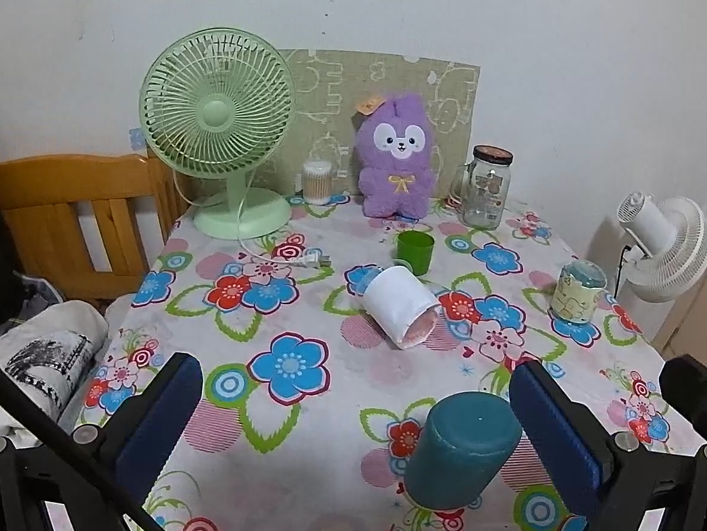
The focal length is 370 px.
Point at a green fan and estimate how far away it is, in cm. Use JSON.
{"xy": [217, 98], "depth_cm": 41.8}
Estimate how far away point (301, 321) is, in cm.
42.4
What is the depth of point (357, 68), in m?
0.616
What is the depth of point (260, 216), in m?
0.599
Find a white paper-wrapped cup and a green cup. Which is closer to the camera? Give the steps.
White paper-wrapped cup: pixel (401, 304), depth: about 37.3 cm
Green cup: pixel (415, 247), depth: about 49.2 cm
Comparison: 37.3 < 49.2
Answer: white paper-wrapped cup
